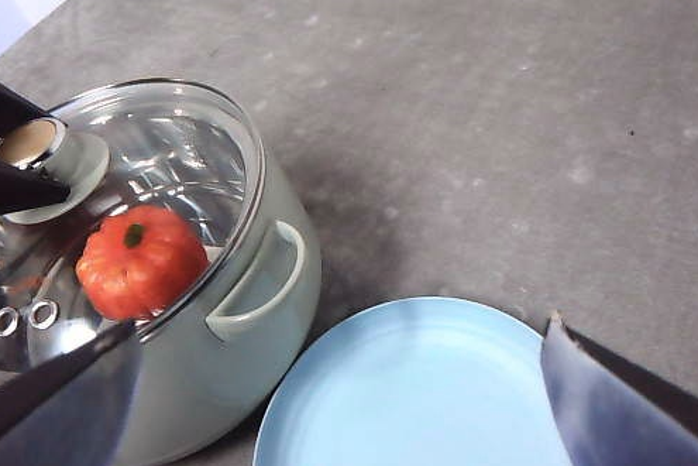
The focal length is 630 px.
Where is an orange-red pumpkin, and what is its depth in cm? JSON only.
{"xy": [137, 264], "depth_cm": 40.1}
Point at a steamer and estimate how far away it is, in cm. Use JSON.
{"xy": [234, 315], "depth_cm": 34.7}
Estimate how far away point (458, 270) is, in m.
0.459
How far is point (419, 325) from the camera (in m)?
0.425
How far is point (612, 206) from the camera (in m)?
0.459
